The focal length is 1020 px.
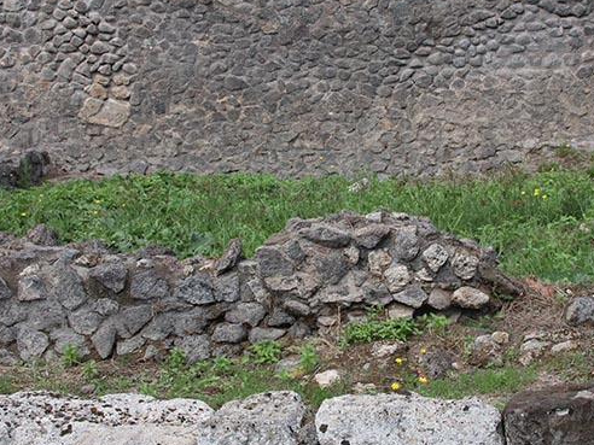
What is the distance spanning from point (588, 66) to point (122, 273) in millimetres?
7084

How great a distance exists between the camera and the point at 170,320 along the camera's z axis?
18.3 ft

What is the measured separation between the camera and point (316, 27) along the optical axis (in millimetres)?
11401

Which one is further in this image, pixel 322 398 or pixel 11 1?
pixel 11 1

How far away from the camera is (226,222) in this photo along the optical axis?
7826 millimetres

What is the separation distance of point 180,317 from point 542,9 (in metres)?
6.98

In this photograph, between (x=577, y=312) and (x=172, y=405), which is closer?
(x=172, y=405)

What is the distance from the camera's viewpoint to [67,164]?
12.0 m

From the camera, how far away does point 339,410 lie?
347cm

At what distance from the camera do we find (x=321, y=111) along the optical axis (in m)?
11.5

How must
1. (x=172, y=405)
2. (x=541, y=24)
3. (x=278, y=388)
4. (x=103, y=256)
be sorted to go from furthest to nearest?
(x=541, y=24) > (x=103, y=256) > (x=278, y=388) > (x=172, y=405)

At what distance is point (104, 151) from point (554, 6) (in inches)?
210

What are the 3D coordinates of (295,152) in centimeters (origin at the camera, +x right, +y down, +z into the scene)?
(-2, -80, 1160)

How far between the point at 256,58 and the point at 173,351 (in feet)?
21.6

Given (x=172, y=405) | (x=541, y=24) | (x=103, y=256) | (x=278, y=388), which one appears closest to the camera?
(x=172, y=405)

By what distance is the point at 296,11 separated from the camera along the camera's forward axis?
11.4 metres

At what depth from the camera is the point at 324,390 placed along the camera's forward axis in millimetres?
4692

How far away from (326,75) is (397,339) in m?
6.62

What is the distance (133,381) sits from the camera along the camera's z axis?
518 centimetres

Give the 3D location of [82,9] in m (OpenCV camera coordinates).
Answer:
(-2.46, -2.46, 11.80)

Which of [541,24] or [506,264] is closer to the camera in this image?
[506,264]

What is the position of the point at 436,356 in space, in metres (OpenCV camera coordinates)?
(0.67, 0.65, 4.95)

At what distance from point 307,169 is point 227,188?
1667 millimetres
